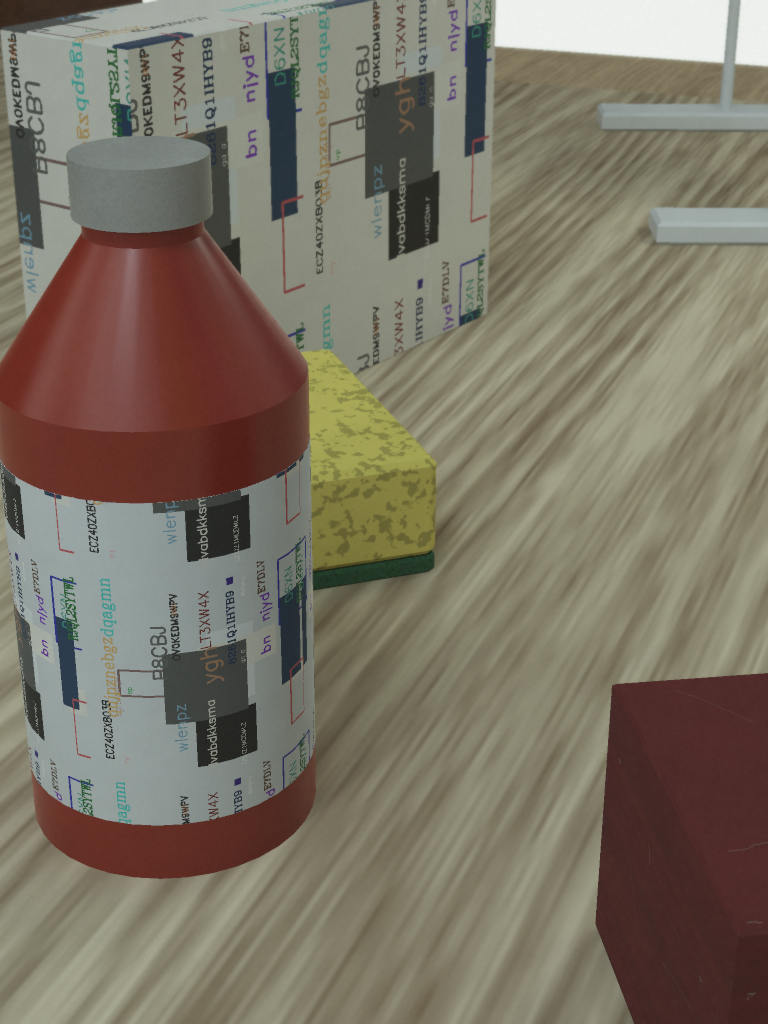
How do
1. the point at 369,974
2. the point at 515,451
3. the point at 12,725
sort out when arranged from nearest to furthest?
the point at 369,974, the point at 12,725, the point at 515,451

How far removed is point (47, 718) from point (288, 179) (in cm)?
29.3

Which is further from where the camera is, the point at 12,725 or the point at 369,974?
the point at 12,725

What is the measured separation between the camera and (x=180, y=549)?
35.9 centimetres

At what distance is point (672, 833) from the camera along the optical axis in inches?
12.41

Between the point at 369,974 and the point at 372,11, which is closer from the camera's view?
the point at 369,974

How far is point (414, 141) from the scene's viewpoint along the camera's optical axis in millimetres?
681

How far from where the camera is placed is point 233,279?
1.199 ft

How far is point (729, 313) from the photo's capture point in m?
0.761

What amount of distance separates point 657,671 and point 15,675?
180mm

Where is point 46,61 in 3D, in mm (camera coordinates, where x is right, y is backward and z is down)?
(-112, -569, -150)

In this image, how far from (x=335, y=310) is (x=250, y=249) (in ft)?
0.198

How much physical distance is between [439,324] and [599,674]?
0.283 metres

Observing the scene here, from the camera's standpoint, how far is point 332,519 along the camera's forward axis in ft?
1.686

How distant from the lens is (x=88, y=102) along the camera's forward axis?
563 mm

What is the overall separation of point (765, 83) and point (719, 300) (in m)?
3.977

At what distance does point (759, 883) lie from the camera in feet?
0.960

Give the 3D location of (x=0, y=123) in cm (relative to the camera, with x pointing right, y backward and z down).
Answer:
(-24.7, -109.9, -25.0)

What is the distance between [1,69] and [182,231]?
3.195ft

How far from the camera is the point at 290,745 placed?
399 mm

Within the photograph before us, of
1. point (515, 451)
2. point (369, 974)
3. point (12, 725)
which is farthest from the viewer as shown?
point (515, 451)

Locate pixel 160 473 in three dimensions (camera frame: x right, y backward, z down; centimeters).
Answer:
(-4.6, -35.1, -0.8)

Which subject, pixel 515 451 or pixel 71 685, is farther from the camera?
pixel 515 451
